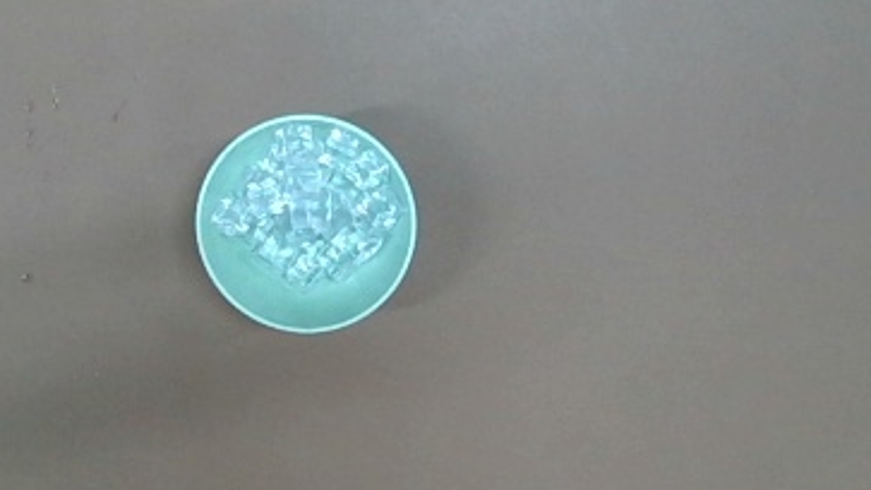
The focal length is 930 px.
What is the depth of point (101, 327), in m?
0.63
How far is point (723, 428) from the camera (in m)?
0.64
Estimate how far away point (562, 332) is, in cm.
62.7
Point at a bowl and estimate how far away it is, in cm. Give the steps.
Position in the image: (253, 287)
Opposite edges: (195, 223), (416, 223)
Size in pixels = 416 − 195 = 221 px
Physical size ≈ 13.7 cm
Distance = focal length × physical size ÷ size in pixels = 930 × 13.7 ÷ 221 = 57.7 cm
